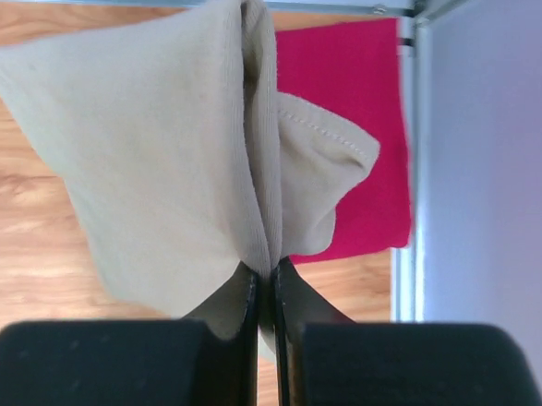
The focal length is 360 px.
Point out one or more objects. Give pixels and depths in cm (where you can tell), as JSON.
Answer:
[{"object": "tan shirt", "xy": [163, 143]}, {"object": "crimson shirt", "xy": [378, 91], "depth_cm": 33.9}]

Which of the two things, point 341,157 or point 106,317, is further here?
point 106,317

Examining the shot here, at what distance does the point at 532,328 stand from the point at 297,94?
272 mm

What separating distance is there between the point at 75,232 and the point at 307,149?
26.5cm

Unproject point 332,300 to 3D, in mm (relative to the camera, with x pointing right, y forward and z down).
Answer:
(65, 375, 102)

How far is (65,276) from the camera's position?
1.045 feet

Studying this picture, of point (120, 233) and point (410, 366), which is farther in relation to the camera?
point (120, 233)

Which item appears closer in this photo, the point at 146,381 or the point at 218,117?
the point at 146,381

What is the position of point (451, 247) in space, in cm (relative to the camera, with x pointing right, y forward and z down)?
(18.4, 36.3, 4.6)

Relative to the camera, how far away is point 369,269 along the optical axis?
380 millimetres

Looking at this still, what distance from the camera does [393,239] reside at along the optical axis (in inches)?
14.19

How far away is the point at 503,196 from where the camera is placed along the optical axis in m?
0.297

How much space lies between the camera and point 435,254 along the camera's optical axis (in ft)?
1.272

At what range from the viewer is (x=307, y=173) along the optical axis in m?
0.139

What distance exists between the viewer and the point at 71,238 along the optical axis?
31.6 cm

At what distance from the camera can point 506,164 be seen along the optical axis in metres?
0.292

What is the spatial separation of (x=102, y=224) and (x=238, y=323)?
211mm

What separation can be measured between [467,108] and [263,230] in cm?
28.9
